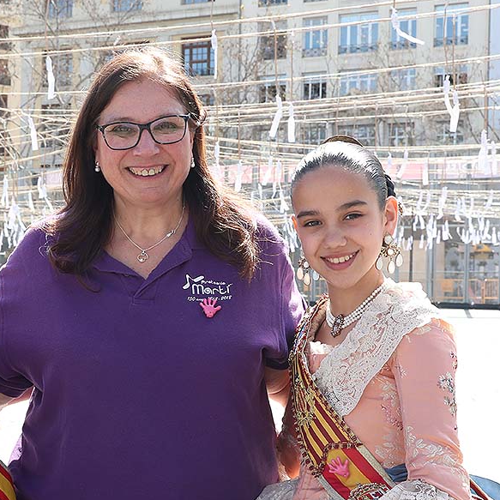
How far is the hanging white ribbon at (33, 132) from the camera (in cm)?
897.7
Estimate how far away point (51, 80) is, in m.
7.438
